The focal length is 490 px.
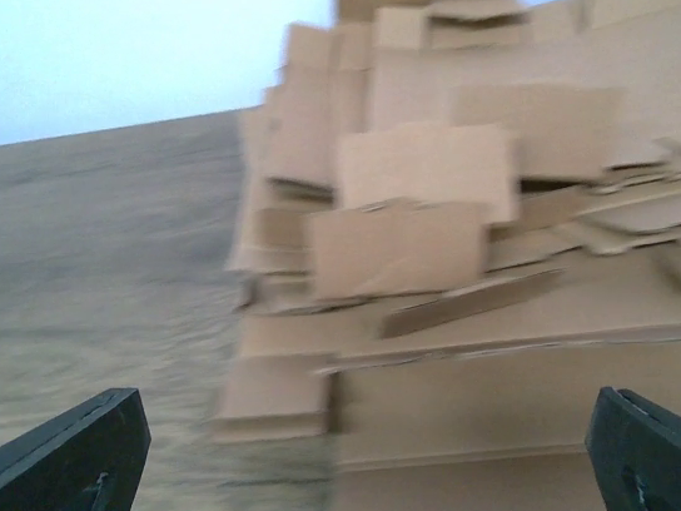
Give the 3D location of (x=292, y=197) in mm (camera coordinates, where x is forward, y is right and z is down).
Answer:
(322, -31, -38)

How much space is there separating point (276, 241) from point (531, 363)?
0.155 m

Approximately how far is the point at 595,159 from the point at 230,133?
35.5 centimetres

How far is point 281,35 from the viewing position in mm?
520

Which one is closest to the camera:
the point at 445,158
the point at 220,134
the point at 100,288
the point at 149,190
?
the point at 445,158

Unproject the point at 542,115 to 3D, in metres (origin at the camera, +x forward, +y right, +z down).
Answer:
(0.260, 0.110, -0.076)

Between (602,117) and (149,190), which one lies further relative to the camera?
(149,190)

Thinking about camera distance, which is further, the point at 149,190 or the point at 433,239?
the point at 149,190

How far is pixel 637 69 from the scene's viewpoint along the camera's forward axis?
0.360m

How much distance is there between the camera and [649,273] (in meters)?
0.257

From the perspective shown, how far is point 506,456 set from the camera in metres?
0.211

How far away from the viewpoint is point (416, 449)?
22.0 centimetres

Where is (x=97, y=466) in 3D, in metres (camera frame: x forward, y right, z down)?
(0.086, -0.042, 0.036)

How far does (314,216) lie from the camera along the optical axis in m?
0.233

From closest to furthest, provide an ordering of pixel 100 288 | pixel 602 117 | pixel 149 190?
pixel 602 117 < pixel 100 288 < pixel 149 190

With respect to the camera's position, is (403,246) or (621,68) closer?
(403,246)

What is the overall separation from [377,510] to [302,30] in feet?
1.352

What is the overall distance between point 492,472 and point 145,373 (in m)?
0.203

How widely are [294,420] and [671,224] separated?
21.4 cm

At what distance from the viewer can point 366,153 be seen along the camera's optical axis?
23.6cm

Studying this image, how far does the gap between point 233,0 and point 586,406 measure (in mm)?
487

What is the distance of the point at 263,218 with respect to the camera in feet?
0.952

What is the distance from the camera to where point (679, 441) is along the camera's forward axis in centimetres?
7.2
